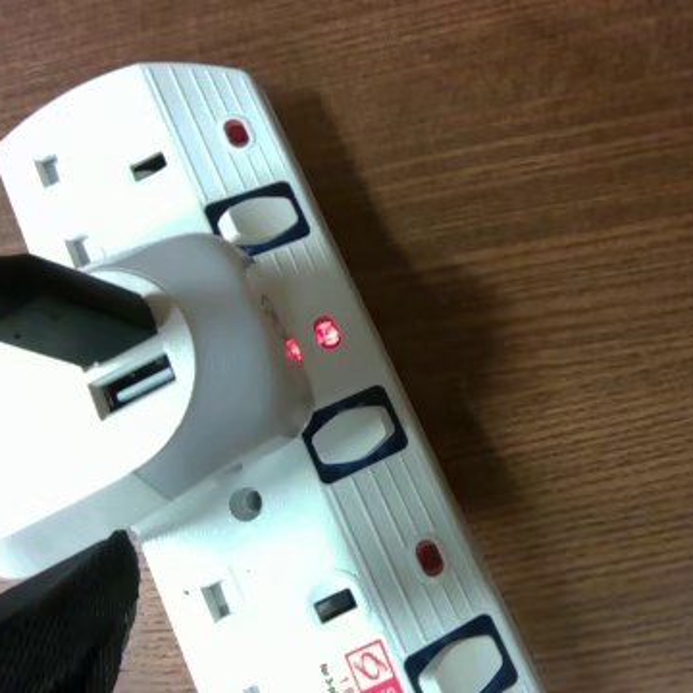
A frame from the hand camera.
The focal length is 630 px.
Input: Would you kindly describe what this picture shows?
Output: A white power strip with switches and red indicators lies on a brown wood-grain surface, with a white adapter plugged into it and dark gripper fingers at the left edge.
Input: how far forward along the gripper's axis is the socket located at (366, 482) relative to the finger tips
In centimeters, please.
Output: Roughly 3.8 cm
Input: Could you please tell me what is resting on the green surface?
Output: The surface is actually brown, with a power strip on it.
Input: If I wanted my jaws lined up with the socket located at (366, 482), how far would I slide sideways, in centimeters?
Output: Left by 1.5 cm
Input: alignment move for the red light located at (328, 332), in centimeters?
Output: Left by 2.5 cm / up by 1.5 cm
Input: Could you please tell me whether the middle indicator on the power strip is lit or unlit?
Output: The middle indicator on the power strip is lit.
